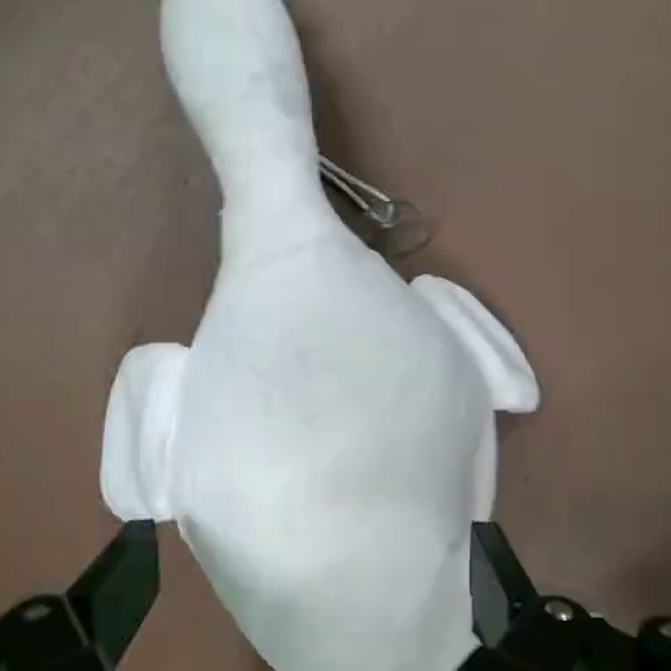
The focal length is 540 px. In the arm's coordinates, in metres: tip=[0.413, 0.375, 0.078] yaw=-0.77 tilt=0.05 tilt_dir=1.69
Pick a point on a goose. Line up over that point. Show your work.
Goose: pixel (305, 448)
Where the gripper would land: (317, 527)
Offset right in the image ≈ -0.003 m
Offset up in the image ≈ 0.023 m
Image right, in the arm's axes = (cos(yaw), sin(yaw)) = (cos(-0.77), sin(-0.77)) = (0.718, -0.696)
Image up, in the arm's axes = (-sin(yaw), cos(yaw)) = (0.696, 0.718)
Move = offset right × image right + offset up × image up = -0.003 × (0.718, -0.696) + 0.023 × (0.696, 0.718) = (0.014, 0.019) m
New position = tip + move = (0.413, 0.375) + (0.014, 0.019) = (0.427, 0.394) m
Length of the move = √(0.014² + 0.019²) = 0.024 m
Lined up already (within 0.02 m)? 0.024 ≥ 0.02, so no
